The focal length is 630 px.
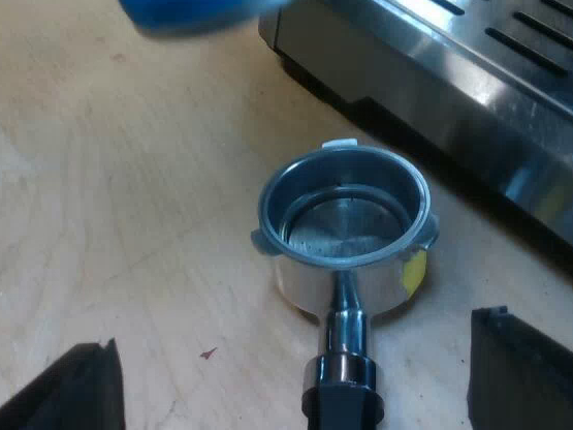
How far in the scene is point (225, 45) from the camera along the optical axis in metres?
0.345

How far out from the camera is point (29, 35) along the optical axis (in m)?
0.365

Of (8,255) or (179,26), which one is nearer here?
(179,26)

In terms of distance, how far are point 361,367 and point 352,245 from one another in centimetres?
5.1

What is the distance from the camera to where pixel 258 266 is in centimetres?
25.2

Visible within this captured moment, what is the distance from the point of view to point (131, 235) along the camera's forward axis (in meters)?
0.268

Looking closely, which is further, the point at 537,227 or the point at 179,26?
the point at 537,227

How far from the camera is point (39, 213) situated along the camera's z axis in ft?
0.915

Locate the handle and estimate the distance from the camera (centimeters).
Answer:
(342, 426), 18.5 centimeters

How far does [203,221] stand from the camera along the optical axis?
0.883ft

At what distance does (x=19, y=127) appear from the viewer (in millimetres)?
316

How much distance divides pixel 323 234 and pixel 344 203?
16mm

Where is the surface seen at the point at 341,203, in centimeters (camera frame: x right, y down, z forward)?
(2.1, -0.5, 24.5)

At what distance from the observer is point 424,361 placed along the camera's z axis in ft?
0.726

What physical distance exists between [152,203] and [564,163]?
0.166 metres

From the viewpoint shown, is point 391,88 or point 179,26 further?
point 391,88

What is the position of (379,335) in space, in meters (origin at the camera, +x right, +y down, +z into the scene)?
(0.034, 0.044, 0.229)

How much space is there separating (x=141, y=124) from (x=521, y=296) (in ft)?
0.625
